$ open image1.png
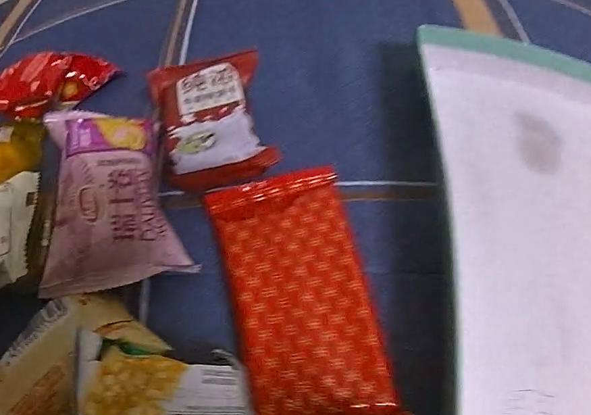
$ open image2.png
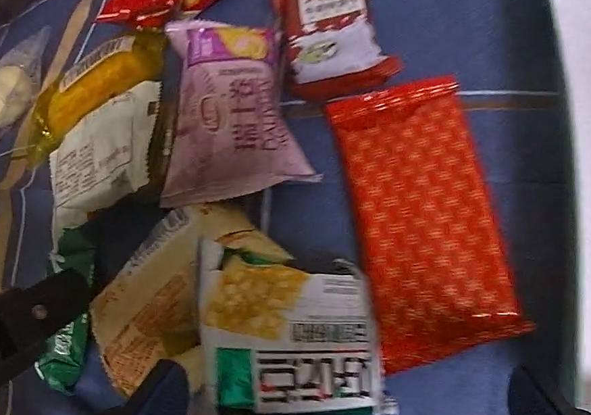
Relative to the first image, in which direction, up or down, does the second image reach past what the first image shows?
Down.
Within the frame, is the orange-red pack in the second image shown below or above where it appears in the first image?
Above.
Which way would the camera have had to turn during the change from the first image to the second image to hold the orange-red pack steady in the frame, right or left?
Right.
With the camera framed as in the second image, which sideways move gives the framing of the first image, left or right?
Right.
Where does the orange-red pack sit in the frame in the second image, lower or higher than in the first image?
Higher.
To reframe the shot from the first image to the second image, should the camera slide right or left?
Left.
